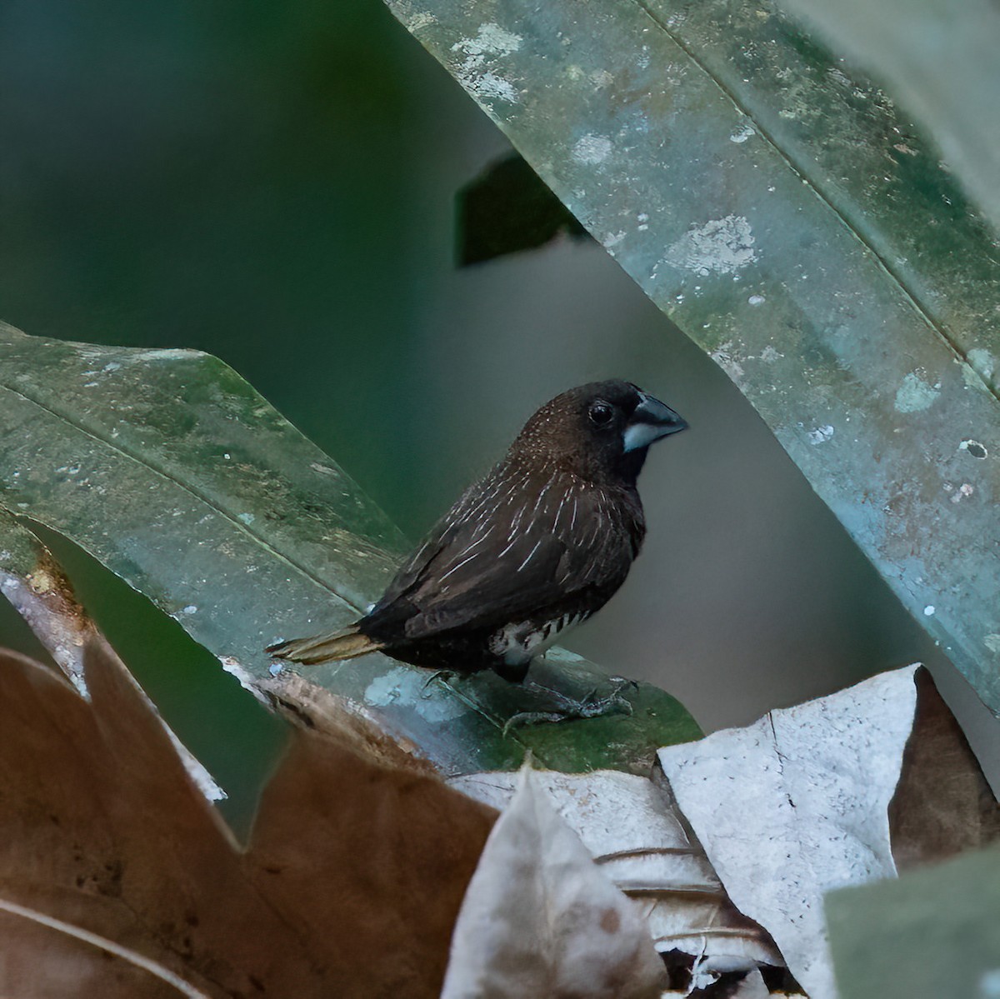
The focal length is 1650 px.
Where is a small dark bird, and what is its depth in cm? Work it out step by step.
Location: (519, 545)
Opposite edges: (300, 662), (666, 407)
Size in the image = √((666 − 300)² + (662 − 407)²) = 446 px
Physical size ≈ 10.0 cm
Depth = focal length × physical size / size in the image = 1650 × 10.0 / 446 = 37.0 cm
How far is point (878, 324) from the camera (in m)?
0.335
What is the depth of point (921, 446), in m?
0.327
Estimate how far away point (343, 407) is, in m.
0.479
